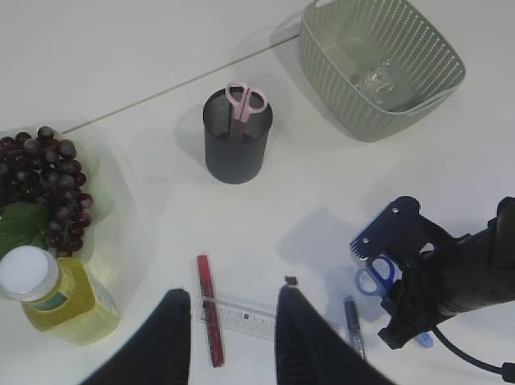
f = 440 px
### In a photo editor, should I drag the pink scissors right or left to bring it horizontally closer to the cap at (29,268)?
left

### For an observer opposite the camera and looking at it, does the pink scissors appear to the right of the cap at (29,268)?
no

